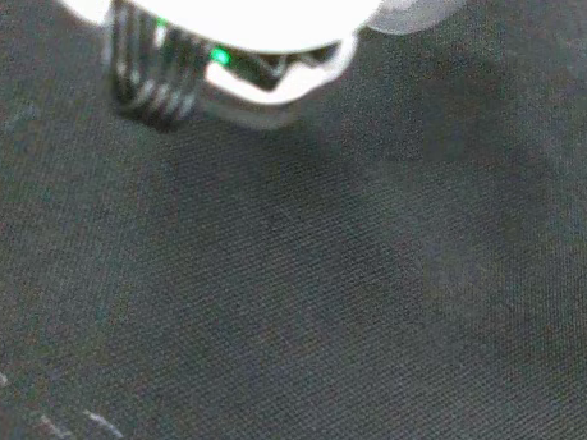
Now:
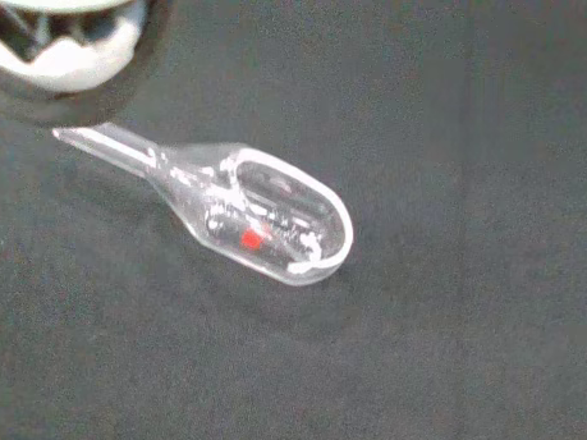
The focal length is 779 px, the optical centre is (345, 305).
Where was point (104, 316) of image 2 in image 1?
[30, 85]
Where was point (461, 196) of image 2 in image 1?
out of view
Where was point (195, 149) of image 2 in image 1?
out of view
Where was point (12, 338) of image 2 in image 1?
out of view
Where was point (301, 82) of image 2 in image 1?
out of view
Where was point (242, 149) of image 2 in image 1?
out of view
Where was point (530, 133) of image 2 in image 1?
out of view
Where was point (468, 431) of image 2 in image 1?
out of view
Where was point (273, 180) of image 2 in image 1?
out of view
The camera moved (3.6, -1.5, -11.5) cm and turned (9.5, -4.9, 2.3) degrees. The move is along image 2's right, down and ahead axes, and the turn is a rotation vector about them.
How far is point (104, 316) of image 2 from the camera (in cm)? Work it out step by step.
In image 1: (30, 85)
Lens distortion: small
Corrected for the turn = (30, 85) rotated by (-9.5, 4.9, -2.3) degrees = (108, 234)
Disparity in y = 234 − 316 = -82 px
Pixels from centre = 234 − 305 = -71 px
Depth = (focal length × move down − pixels from centre × move ahead) ÷ disparity = (779 × (-1.5) − (-71) × (-11.5)) ÷ (-82) = (-1168.5 − 816.5) ÷ (-82) = -1985 ÷ (-82) = 24.2 cm
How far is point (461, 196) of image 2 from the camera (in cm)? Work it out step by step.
In image 1: out of view, so can't triangulate
Estimated depth ≈ 30.9 cm
